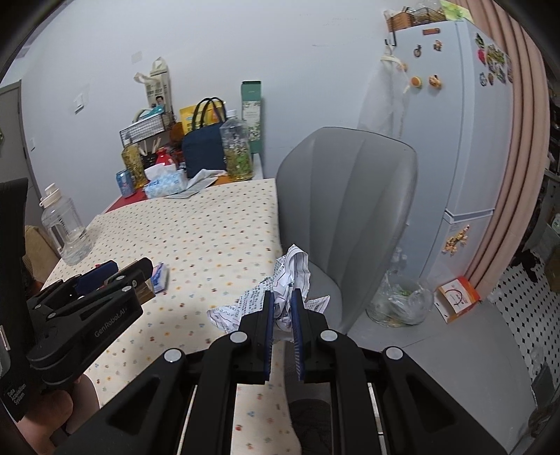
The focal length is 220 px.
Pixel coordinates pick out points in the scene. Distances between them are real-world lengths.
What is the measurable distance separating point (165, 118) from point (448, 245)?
1.434 meters

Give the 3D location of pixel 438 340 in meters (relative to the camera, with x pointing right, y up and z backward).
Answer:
(0.834, -0.524, -0.810)

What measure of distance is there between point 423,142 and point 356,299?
789 millimetres

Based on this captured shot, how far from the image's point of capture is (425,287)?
0.797 m

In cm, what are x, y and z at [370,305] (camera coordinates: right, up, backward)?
(45.6, -32.8, -97.8)

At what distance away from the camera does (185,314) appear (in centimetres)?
28.0

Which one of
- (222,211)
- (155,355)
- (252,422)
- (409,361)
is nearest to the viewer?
(409,361)

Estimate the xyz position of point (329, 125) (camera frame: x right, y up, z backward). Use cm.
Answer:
(25.5, 58.7, -96.9)

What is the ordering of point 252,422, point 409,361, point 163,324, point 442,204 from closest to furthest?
1. point 409,361
2. point 252,422
3. point 163,324
4. point 442,204

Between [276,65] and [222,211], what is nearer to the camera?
[222,211]

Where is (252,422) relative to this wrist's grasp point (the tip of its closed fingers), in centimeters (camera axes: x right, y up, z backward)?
(-3.0, -15.2, -3.3)

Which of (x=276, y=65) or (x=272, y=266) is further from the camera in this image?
(x=276, y=65)

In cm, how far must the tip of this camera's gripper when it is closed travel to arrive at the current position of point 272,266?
22.9

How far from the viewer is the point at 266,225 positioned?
0.454 metres

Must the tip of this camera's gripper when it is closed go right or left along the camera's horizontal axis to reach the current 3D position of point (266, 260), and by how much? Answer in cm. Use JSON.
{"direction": "left", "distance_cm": 2.4}

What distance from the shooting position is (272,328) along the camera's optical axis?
3.52 inches

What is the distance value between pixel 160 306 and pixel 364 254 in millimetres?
451

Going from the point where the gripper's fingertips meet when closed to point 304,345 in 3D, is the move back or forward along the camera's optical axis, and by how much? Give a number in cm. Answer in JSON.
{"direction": "back", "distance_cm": 5.6}

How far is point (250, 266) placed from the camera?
1.161 feet

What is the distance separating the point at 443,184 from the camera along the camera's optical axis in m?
0.699

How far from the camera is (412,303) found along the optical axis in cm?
81.5

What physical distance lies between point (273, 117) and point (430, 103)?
74.8cm

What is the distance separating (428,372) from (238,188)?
45.07 inches

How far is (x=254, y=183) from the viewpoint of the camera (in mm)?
620

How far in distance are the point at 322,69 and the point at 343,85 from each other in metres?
0.137

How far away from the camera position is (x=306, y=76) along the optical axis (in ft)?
2.656

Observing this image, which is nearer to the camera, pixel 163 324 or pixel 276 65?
pixel 163 324
